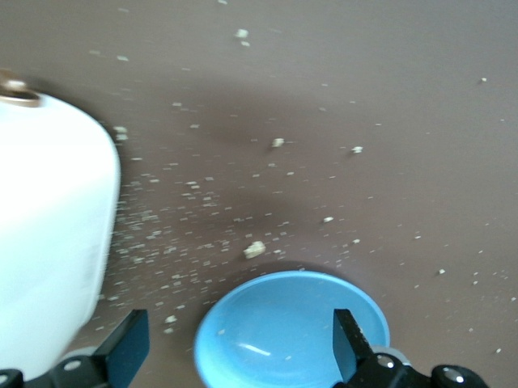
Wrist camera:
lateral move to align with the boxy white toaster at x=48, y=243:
left: 109 millimetres
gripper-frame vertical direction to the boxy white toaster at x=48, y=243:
up
